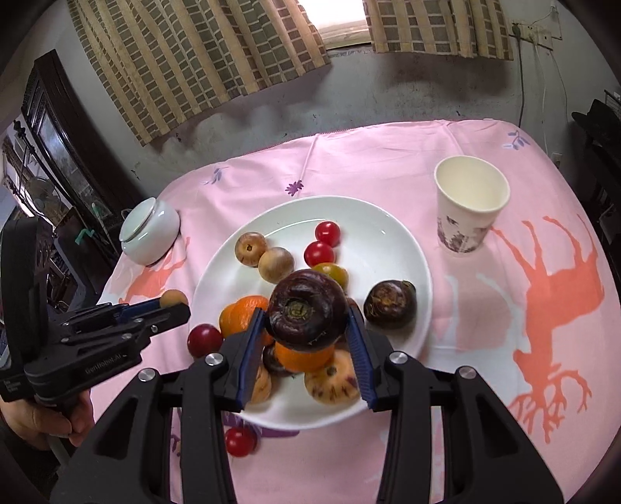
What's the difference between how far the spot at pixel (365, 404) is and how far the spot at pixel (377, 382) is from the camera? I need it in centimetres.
It's 7.6 cm farther away.

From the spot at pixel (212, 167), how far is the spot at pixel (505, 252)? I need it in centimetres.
57.2 cm

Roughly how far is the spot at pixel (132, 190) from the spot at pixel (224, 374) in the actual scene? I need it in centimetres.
Roughly 160.9 cm in a straight line.

